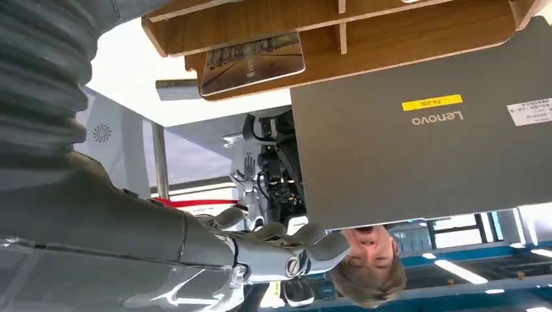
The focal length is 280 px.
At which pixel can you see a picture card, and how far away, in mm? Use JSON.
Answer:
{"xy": [253, 63], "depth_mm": 144}

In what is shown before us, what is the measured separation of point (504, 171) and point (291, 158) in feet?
2.405

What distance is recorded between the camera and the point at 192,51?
15.8cm

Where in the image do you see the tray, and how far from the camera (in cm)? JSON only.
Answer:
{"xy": [390, 38], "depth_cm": 16.9}

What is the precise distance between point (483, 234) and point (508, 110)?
6.033m

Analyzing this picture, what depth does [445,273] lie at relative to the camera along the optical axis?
4400 millimetres

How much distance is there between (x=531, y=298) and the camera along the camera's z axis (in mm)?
3388

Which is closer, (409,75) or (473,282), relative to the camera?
(409,75)

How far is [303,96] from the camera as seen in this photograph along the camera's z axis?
15.22 inches

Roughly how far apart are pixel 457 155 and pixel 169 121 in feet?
1.720

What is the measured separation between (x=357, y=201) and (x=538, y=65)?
287 mm

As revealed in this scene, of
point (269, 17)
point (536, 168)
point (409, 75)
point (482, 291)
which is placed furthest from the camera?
point (482, 291)

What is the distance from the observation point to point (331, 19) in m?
0.149

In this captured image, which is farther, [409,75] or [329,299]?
[329,299]

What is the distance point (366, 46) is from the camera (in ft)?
0.563

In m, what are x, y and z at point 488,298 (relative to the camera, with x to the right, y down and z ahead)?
(2.643, 1.745, 3.473)

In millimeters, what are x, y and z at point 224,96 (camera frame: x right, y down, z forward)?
(-33, -40, 180)

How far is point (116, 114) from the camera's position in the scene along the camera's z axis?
1.320 metres

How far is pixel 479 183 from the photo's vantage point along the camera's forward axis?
310 millimetres
